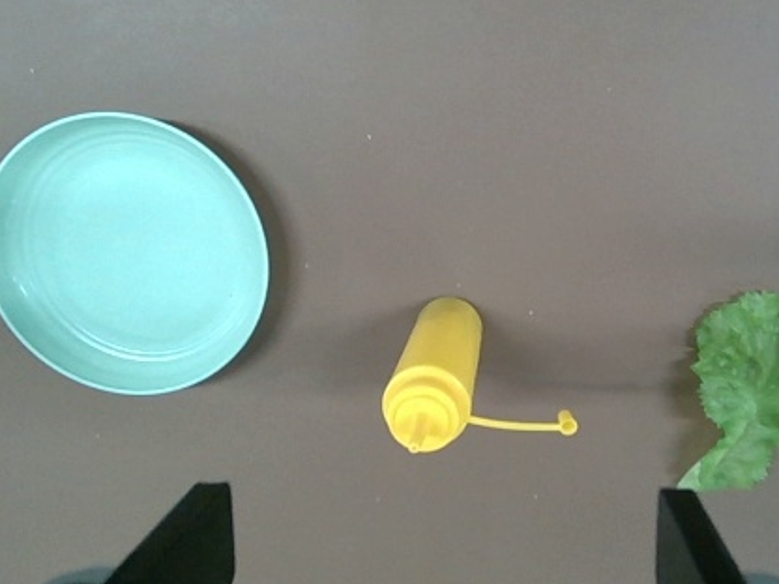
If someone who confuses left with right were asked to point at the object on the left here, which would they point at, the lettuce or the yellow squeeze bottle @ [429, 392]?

The lettuce

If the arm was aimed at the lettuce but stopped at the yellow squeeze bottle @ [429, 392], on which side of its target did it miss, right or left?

Left

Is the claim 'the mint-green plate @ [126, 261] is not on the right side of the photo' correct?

Yes

